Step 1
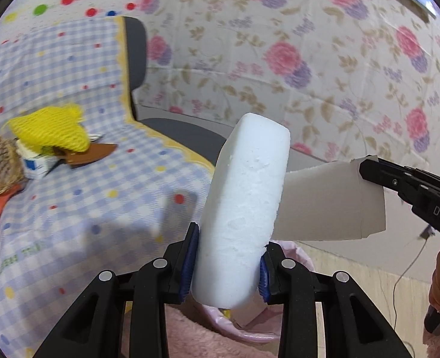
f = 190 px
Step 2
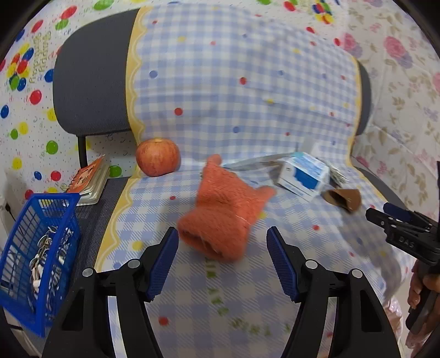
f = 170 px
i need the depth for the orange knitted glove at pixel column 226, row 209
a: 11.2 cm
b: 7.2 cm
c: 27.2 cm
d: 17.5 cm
d
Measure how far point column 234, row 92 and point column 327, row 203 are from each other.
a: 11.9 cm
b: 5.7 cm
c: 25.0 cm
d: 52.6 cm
c
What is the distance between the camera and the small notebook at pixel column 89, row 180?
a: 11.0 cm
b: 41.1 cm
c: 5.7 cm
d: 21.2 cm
d
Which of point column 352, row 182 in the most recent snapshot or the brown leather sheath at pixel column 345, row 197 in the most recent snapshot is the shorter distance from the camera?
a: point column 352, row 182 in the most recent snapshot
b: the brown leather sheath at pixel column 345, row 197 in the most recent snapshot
b
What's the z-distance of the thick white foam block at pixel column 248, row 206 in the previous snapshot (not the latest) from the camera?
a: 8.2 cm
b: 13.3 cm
a
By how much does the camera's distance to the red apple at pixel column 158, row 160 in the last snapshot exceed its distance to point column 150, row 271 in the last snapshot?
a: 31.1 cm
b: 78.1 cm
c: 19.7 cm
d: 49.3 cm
c
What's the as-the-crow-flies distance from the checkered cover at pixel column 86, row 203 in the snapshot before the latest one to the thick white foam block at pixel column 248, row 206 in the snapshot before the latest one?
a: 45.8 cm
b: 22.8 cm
b
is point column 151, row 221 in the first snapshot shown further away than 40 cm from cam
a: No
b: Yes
a
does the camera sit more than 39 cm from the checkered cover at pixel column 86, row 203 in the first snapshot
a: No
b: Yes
a
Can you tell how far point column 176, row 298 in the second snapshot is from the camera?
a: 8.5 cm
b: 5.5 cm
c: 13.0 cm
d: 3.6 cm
c
